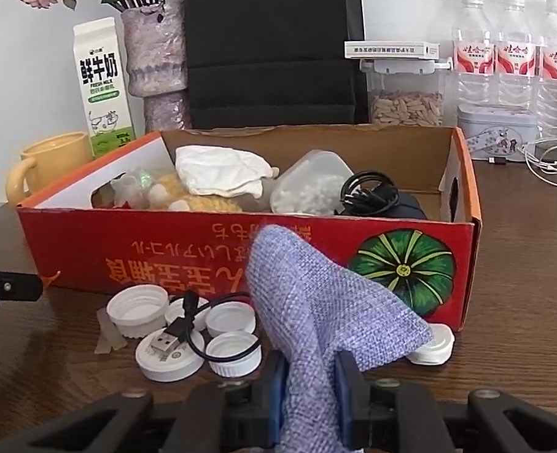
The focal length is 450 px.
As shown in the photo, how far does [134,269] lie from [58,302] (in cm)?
8.0

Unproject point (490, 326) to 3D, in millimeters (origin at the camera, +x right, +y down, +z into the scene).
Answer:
(125, 59, 246)

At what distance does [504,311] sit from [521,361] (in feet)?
0.16

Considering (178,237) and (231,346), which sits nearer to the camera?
(231,346)

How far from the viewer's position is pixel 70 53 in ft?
2.77

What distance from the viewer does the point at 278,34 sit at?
591 mm

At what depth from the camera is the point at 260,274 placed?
158 millimetres

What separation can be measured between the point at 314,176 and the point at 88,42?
50.7cm

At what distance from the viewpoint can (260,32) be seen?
600mm

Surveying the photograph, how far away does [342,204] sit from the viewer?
0.999ft

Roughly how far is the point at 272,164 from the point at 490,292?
26.8cm

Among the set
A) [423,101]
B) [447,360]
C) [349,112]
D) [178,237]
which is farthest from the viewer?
[349,112]

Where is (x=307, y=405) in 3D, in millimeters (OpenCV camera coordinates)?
(7, 48, 116)

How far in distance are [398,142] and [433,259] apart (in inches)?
8.83

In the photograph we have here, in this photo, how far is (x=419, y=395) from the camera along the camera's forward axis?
0.283ft

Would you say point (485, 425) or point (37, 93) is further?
point (37, 93)

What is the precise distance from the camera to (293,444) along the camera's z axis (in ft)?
0.35

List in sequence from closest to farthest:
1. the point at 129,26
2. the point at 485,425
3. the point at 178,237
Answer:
the point at 485,425 → the point at 178,237 → the point at 129,26

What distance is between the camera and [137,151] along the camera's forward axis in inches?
18.26

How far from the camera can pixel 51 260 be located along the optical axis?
0.33 m

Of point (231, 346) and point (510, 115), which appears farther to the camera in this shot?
point (510, 115)

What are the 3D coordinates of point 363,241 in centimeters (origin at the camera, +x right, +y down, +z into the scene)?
(4.4, 0.8, 23.5)

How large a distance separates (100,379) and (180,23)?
57.1 cm
